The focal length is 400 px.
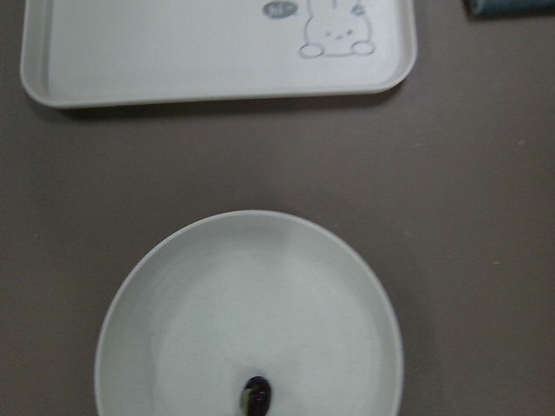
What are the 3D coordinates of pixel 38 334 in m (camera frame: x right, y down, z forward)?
(-0.172, 0.092, 0.287)

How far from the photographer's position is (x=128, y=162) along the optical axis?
30.8cm

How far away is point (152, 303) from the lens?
0.916ft

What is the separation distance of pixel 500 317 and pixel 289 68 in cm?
24.3

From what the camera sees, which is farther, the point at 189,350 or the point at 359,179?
the point at 359,179

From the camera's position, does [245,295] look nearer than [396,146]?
Yes

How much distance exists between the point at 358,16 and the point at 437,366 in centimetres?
27.5

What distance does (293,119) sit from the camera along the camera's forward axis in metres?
0.313

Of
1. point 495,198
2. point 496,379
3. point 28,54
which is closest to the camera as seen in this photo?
point 496,379

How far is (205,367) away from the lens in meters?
0.277

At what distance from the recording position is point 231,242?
0.286 metres

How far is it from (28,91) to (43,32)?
5.6cm

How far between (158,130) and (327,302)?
0.601ft

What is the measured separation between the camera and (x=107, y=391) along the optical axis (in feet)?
0.848

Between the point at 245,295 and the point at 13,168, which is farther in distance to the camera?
the point at 13,168

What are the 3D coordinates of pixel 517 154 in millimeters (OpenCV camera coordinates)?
(182, -40, 306)

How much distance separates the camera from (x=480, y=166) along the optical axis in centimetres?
30.5

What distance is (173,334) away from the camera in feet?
0.921

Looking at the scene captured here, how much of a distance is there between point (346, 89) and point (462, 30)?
0.112 m

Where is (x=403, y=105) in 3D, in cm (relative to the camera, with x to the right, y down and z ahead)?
(9.8, -7.9, 31.4)

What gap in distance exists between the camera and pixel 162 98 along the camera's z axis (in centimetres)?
31.0

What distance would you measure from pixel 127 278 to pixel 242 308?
8.0 centimetres

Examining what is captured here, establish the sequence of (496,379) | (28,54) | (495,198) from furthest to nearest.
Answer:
(28,54), (495,198), (496,379)
